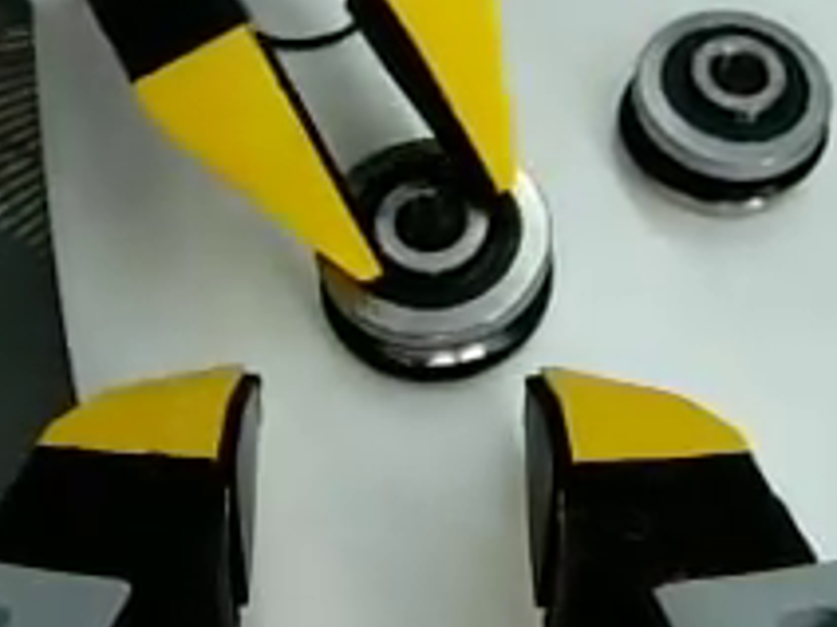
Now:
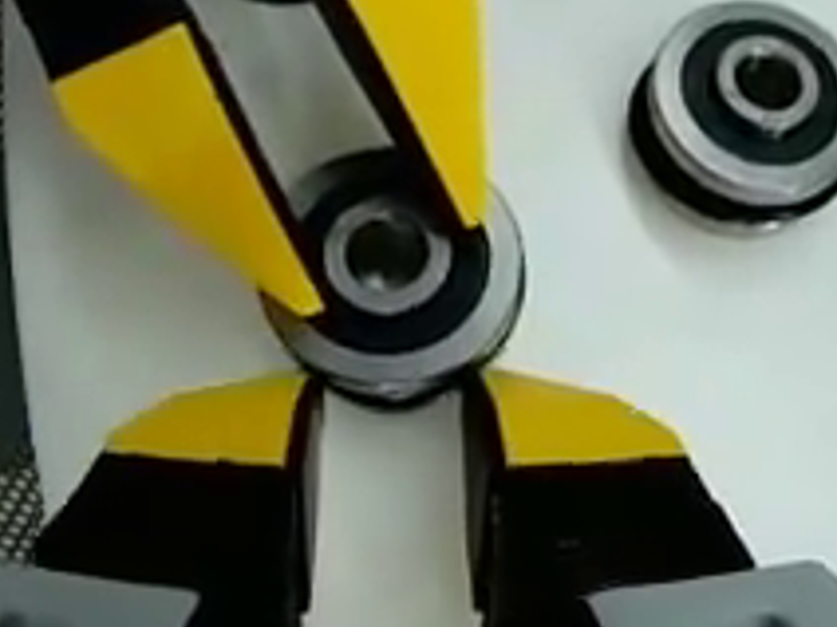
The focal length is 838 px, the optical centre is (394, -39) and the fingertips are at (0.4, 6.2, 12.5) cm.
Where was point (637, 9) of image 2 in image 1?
[621, 21]
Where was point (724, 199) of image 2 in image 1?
[707, 177]
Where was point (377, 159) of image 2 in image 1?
[413, 149]
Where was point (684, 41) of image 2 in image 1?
[663, 46]
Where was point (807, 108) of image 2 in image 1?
[776, 94]
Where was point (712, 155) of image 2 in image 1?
[694, 139]
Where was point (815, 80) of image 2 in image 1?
[781, 71]
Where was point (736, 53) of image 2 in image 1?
[709, 51]
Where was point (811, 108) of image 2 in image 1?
[780, 93]
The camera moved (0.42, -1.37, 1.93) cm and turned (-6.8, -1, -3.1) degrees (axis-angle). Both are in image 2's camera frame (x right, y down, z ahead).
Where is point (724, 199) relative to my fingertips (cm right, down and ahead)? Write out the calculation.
In image 1: (707, 177)
Lens distortion: significant, but it mostly cancels in the depth
Corrected for the turn = (707, 177) rotated by (6.8, 1, 3.1) degrees = (707, 91)
Parallax in y = 91 - 199 = -108 px
Pixels from centre = 91 - (-39) = 130 px
Depth = (focal length * move down - pixels from centre * move ahead) / parallax = (838 * (-1.37) - 130 * 1.93) / (-108) = (-1148.06 - 250.9) / (-108) = -1398.96 / (-108) = 13.0 cm
Right of the camera ≈ 5.6 cm
Down from the camera ≈ 4.0 cm
Offset = (right, down, depth) - fingertips = (5.6, 4.0, 13.0) - (0.4, 6.2, 12.5) = (5.2, -2.2, 0.5) cm
Between the fingers? no
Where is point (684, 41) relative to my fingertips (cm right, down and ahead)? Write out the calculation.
In image 1: (663, 46)
Lens distortion: small
Corrected for the turn = (663, 46) rotated by (6.8, 1, 3.1) degrees = (675, -39)
Parallax in y = -39 - 41 = -80 px
Pixels from centre = -39 - (-39) = 0 px
Depth = (focal length * move down - pixels from centre * move ahead) / parallax = (838 * (-1.37) - 0 * 1.93) / (-80) = (-1148.06 - 0) / (-80) = -1148.06 / (-80) = 14.4 cm
Right of the camera ≈ 5.2 cm
Down from the camera ≈ 1.4 cm
Offset = (right, down, depth) - fingertips = (5.2, 1.4, 14.4) - (0.4, 6.2, 12.5) = (4.8, -4.8, 1.9) cm
Between the fingers? no
